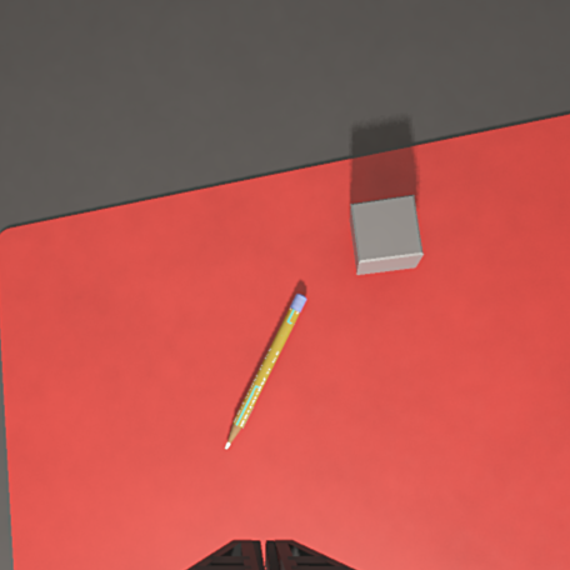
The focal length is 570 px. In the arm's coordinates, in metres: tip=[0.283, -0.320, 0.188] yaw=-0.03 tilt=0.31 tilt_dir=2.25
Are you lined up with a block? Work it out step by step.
Block: pixel (385, 235)
Where the gripper would land: (313, 446)
Error right in the picture ≈ 0.047 m
Error up in the picture ≈ 0.128 m
Picture right, in the arm's axes = (cos(yaw), sin(yaw)) = (cos(-0.03), sin(-0.03)) = (1.000, -0.030)
Picture up, in the arm's axes = (-sin(yaw), cos(yaw)) = (0.030, 1.000)
Move = error right × picture right + error up × picture up = 0.047 × (1.000, -0.030) + 0.128 × (0.030, 1.000) = (0.051, 0.127) m
Target = tip + move = (0.283, -0.320) + (0.051, 0.127) = (0.334, -0.193) m
Length of the move = √(0.051² + 0.127²) = 0.137 m
Lined up (within 0.02 m)? 0.137 ≥ 0.02, so no
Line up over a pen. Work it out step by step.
Pen: pixel (266, 366)
Where the gripper would land: (313, 446)
Error right in the picture ≈ -0.029 m
Error up in the picture ≈ 0.051 m
Picture right, in the arm's axes = (cos(yaw), sin(yaw)) = (cos(-0.03), sin(-0.03)) = (1.000, -0.030)
Picture up, in the arm's axes = (-sin(yaw), cos(yaw)) = (0.030, 1.000)
Move = error right × picture right + error up × picture up = -0.029 × (1.000, -0.030) + 0.051 × (0.030, 1.000) = (-0.027, 0.052) m
Target = tip + move = (0.283, -0.320) + (-0.027, 0.052) = (0.256, -0.268) m
Length of the move = √((-0.027)² + 0.052²) = 0.059 m
Lined up to begin with (within 0.02 m)? 0.059 ≥ 0.02, so no
